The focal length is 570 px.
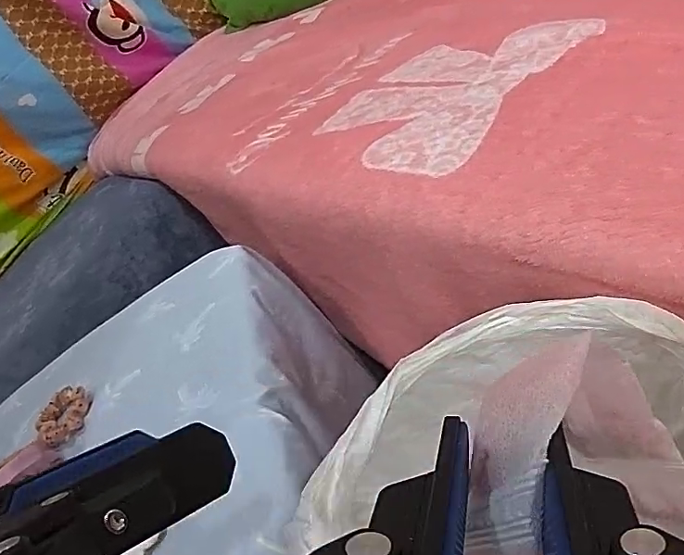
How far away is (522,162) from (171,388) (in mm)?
328

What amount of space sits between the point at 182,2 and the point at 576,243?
3.943 ft

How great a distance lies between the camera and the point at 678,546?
0.218 feet

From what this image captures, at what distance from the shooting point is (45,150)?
1083mm

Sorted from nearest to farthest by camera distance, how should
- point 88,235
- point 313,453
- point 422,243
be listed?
point 313,453
point 422,243
point 88,235

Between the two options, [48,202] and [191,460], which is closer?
[191,460]

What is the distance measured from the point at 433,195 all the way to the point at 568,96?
0.466ft

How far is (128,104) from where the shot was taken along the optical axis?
3.775 ft

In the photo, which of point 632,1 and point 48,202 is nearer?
point 632,1

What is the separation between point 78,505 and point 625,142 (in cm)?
36.7

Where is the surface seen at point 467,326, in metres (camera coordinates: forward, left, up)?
(0.319, -0.071, -0.028)

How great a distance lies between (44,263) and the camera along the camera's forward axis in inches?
38.26

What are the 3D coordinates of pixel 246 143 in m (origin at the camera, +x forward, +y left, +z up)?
(0.651, 0.116, 0.153)

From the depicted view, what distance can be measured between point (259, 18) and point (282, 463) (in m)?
1.125

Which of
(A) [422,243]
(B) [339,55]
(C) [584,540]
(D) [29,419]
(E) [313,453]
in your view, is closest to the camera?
(C) [584,540]

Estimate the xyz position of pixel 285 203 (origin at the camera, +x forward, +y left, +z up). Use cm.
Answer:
(53.7, 5.4, 6.9)

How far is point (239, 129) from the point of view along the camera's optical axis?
70.2 cm

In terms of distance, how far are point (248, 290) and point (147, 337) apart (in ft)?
0.390

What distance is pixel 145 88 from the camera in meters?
1.165

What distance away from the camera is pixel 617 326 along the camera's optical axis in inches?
10.82

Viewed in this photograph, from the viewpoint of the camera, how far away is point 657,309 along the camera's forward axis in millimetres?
259

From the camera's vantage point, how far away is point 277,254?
2.100 feet

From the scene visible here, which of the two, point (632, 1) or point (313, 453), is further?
point (632, 1)
